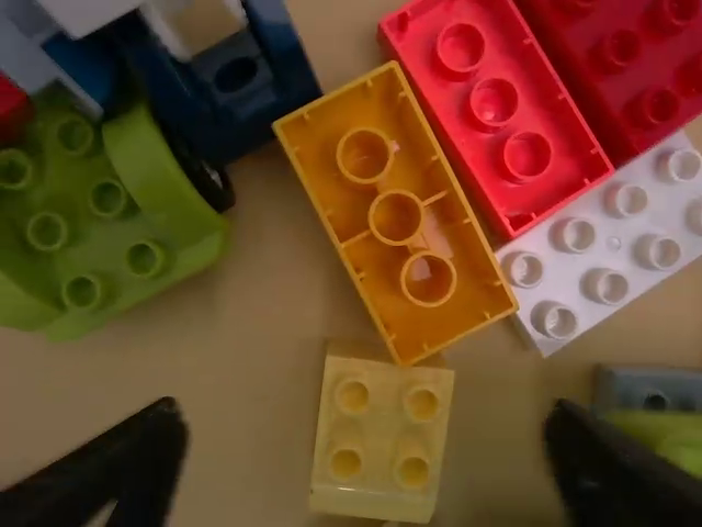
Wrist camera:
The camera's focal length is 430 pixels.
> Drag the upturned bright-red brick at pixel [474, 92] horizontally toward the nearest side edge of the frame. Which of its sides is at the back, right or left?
left
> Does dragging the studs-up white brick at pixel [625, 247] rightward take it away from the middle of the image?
yes
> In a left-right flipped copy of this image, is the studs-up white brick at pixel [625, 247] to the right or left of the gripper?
left
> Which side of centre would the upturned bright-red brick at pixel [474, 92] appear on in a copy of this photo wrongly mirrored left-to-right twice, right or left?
right
